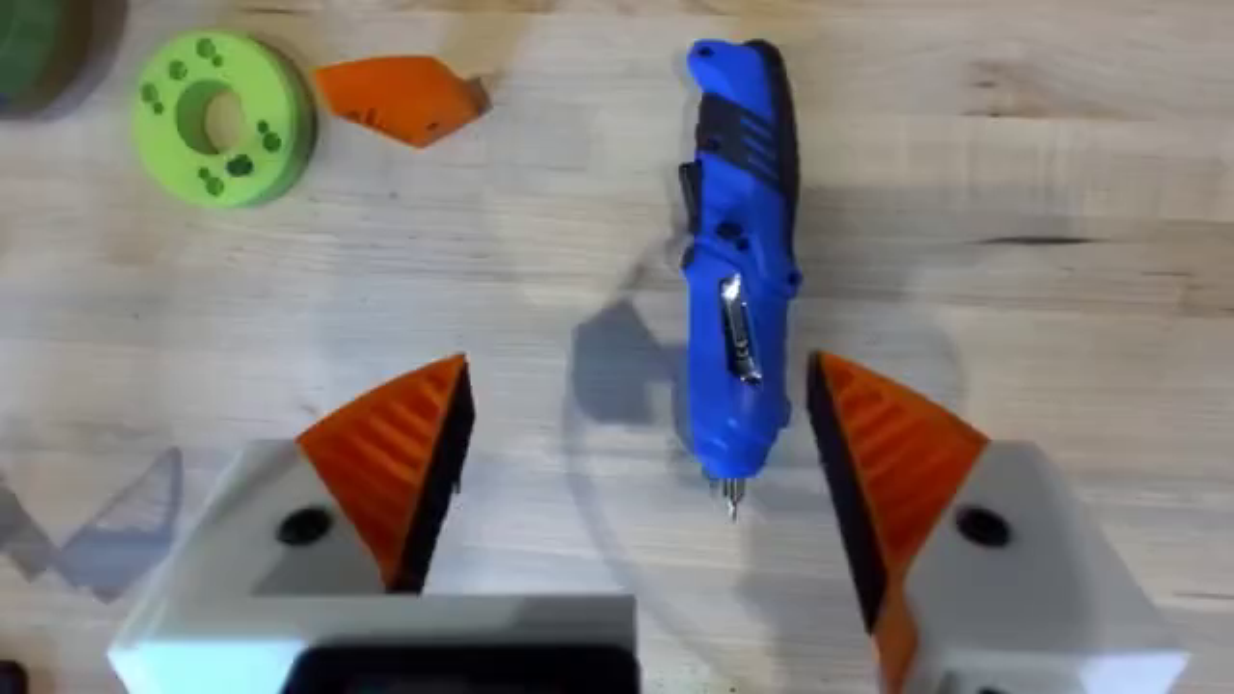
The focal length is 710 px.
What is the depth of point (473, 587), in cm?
39.1
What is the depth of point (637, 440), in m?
0.373
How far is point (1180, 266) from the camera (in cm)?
33.8
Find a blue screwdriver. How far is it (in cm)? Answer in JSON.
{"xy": [739, 176], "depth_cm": 31.8}
